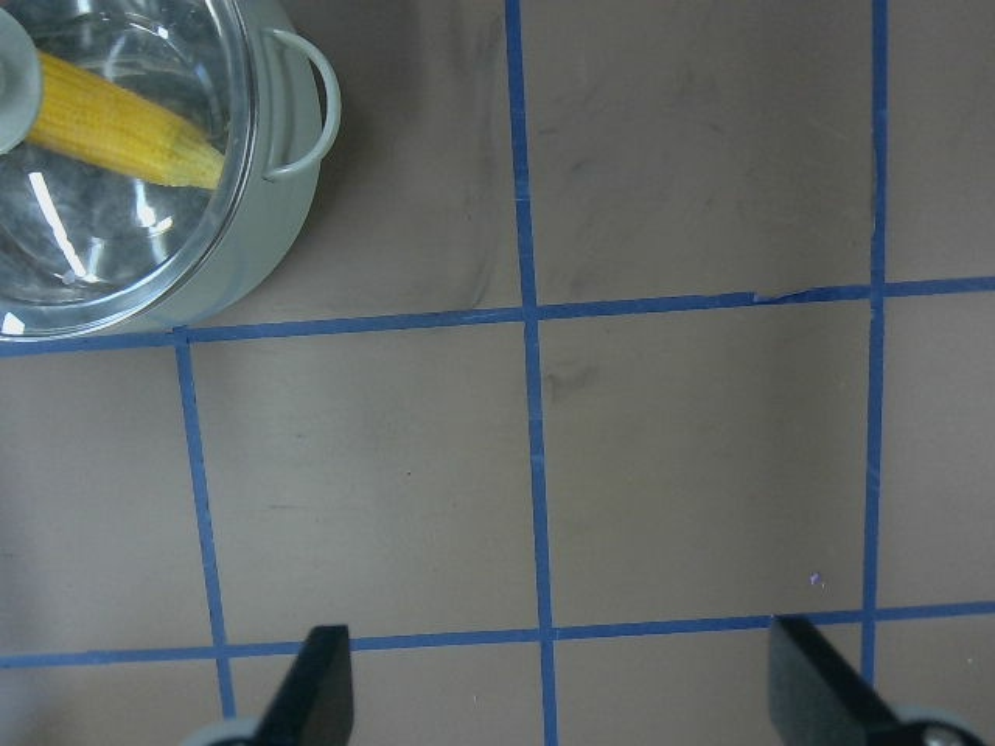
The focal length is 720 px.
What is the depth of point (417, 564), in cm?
52.5
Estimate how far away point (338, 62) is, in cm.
47.0
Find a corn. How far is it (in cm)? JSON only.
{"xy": [90, 120], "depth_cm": 39.9}
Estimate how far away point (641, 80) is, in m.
0.470
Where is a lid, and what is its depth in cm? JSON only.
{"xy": [122, 171], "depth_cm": 41.6}
